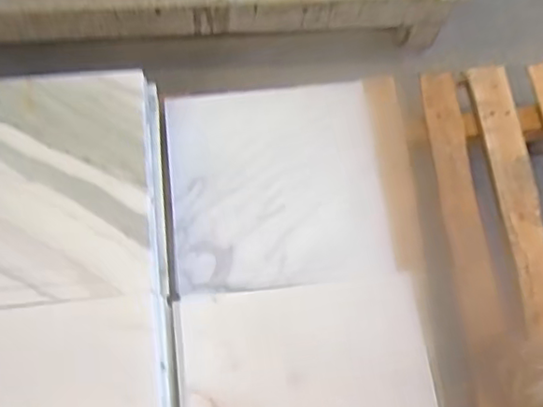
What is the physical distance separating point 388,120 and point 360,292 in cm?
27.8

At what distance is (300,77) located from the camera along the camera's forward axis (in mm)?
1123

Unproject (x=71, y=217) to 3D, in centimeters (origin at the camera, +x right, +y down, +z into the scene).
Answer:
(-24.2, 1.8, 75.6)

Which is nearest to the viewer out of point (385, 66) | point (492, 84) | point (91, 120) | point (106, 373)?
point (106, 373)

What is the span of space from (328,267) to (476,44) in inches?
21.61

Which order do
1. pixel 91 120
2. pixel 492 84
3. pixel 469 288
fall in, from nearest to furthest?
pixel 91 120, pixel 469 288, pixel 492 84

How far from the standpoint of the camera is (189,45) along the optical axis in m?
1.075

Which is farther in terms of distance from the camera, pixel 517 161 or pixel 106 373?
pixel 517 161

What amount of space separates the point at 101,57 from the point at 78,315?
49.4cm

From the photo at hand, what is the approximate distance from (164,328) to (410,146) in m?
0.440

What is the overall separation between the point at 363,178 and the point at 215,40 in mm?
380

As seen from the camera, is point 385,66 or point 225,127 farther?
point 385,66

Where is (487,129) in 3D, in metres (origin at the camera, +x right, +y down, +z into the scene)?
(0.326, -0.112, 0.966)

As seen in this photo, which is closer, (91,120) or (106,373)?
(106,373)

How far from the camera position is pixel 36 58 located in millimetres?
1033

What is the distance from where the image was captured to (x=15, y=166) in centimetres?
76.9

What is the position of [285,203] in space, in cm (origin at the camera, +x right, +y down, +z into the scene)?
(1.9, 0.1, 87.8)

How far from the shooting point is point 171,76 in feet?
3.562

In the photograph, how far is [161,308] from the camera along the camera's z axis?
753mm

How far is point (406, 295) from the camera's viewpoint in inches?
30.70

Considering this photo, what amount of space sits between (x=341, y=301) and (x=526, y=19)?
2.280 ft

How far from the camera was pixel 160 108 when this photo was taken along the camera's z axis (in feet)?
2.892

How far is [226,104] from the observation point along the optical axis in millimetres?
892
